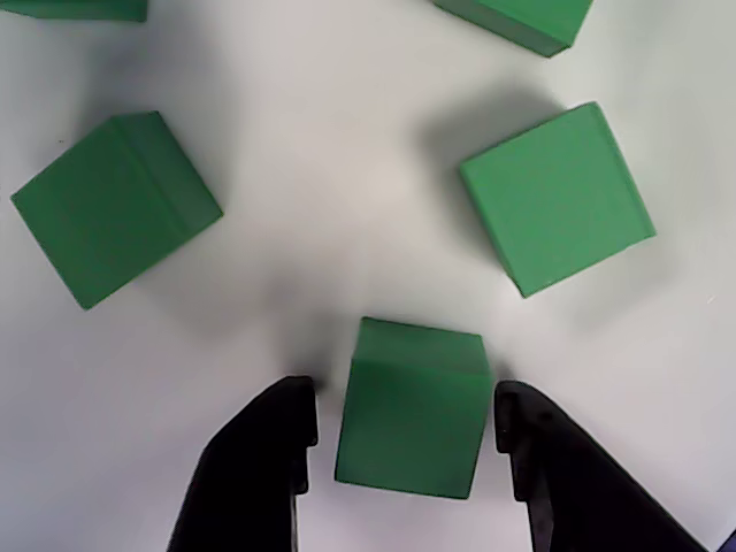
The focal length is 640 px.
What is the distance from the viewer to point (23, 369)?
0.339 feet

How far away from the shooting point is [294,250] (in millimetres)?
103

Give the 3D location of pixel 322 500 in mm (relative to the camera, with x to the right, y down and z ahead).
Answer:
(-17, 43, 111)

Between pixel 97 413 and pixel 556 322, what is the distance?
8.8 cm

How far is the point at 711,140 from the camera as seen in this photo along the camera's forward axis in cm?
10.3

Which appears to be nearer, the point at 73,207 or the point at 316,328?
the point at 73,207

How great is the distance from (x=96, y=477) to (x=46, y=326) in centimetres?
3.3

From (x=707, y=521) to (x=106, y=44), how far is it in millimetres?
158

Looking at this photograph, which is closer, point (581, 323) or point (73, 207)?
point (73, 207)

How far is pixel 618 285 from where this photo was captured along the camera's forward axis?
0.107 meters

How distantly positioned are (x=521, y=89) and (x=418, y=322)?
4.3 cm

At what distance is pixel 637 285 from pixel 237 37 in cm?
8.2

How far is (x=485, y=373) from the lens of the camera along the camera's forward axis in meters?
0.094

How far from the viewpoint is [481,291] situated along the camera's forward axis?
0.106 meters

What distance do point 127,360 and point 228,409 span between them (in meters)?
0.021

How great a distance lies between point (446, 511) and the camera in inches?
4.44

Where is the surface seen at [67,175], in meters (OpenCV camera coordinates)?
(-0.049, -0.014, 0.076)

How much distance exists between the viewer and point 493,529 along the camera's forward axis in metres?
0.114

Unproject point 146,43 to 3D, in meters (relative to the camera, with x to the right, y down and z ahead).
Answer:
(-0.047, -0.040, 0.095)

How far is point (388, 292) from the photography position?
105 millimetres
